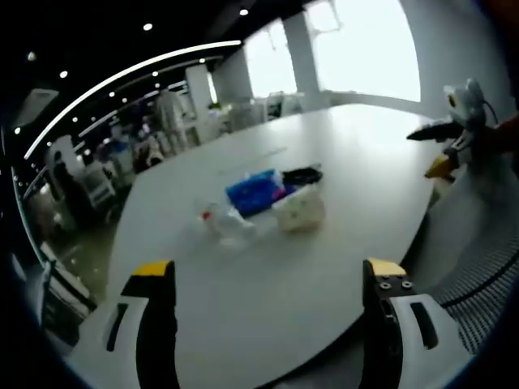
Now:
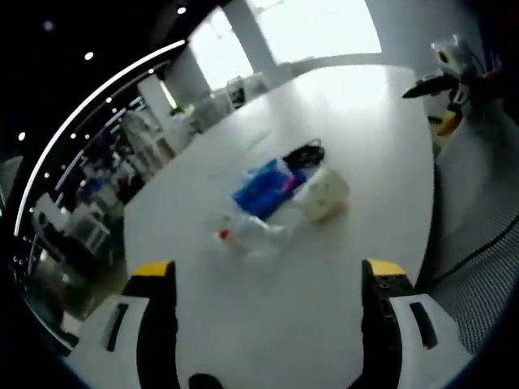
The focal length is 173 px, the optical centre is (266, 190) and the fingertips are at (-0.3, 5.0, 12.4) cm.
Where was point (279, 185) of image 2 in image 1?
[269, 192]
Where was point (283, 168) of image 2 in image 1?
[278, 180]
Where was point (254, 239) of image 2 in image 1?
[228, 228]
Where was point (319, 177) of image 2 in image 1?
[299, 194]
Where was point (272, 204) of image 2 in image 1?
[259, 207]
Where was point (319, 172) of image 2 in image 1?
[302, 189]
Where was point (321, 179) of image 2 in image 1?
[300, 195]
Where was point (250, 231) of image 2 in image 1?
[227, 220]
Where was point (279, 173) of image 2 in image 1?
[273, 183]
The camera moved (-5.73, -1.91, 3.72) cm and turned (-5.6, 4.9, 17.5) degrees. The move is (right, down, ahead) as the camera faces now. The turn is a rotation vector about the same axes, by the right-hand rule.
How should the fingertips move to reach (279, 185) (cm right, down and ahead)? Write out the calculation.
In image 1: (269, 192)
Lens distortion: small
Corrected for the turn = (269, 192) rotated by (5.6, -4.9, -17.5) degrees = (252, 177)
Shift in x = 252 - 279 = -27 px
Pixels from centre = 252 - 266 = -14 px
Depth = (focal length * move right - pixels from centre * move ahead) / shift = (173 * (-5.73) - (-14) * 3.72) / (-27) = (-991.29 - (-52.08)) / (-27) = -939.21 / (-27) = 34.8 cm
Right of the camera = (x - centre x) * depth / focal length = (279 - 266) * 34.8 / 173 = 2.6 cm
Down from the camera = (y - centre y) * depth / focal length = (185 - 190) * 34.8 / 173 = -1.0 cm
Offset = (right, down, depth) - fingertips = (2.6, -1.0, 34.8) - (-0.3, 5.0, 12.4) = (2.9, -6.0, 22.4) cm
Between the fingers? no
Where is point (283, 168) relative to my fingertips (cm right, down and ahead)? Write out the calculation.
In image 1: (278, 180)
Lens distortion: small
Corrected for the turn = (278, 180) rotated by (5.6, -4.9, -17.5) degrees = (257, 162)
Shift in x = 257 - 283 = -26 px
Pixels from centre = 257 - 266 = -9 px
Depth = (focal length * move right - pixels from centre * move ahead) / shift = (173 * (-5.73) - (-9) * 3.72) / (-26) = (-991.29 - (-33.48)) / (-26) = -957.81 / (-26) = 36.8 cm
Right of the camera = (x - centre x) * depth / focal length = (283 - 266) * 36.8 / 173 = 3.6 cm
Down from the camera = (y - centre y) * depth / focal length = (168 - 190) * 36.8 / 173 = -4.7 cm
Offset = (right, down, depth) - fingertips = (3.6, -4.7, 36.8) - (-0.3, 5.0, 12.4) = (3.9, -9.7, 24.4) cm
Between the fingers? no
